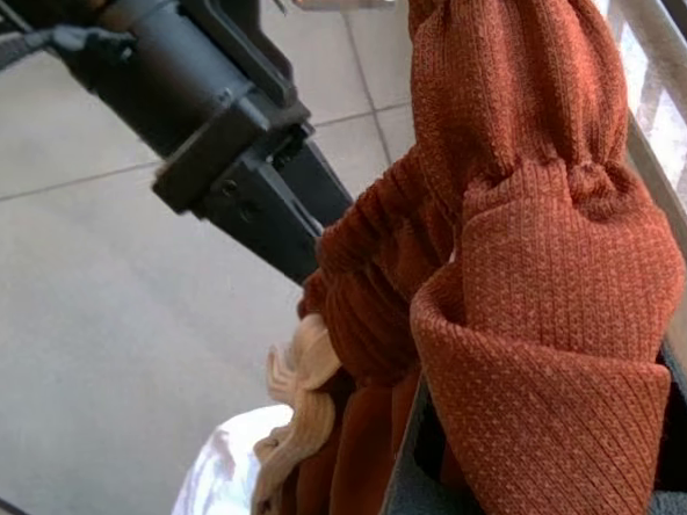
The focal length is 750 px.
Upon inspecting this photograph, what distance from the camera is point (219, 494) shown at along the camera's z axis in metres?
0.547

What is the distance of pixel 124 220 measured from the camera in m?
1.169

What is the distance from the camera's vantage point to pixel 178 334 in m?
1.044

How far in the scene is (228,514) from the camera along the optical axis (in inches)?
20.95

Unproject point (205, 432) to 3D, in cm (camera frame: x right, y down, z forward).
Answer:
(-16.1, 21.4, 95.9)

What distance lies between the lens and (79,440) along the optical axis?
992mm

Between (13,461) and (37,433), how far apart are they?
0.041 m

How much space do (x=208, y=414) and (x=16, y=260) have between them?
0.405 metres

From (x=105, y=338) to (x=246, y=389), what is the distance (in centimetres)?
21.6

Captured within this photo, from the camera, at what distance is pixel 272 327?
102.6cm

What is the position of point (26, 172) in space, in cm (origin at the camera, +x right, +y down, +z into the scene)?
(-47.5, -12.9, 126.9)

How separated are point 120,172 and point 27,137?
0.632ft

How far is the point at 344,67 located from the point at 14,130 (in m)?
0.536

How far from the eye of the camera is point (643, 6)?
83.8 cm

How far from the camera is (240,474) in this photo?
0.552m

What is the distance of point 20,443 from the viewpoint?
1008mm

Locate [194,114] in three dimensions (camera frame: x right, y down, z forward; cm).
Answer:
(-5.6, -5.6, 31.4)
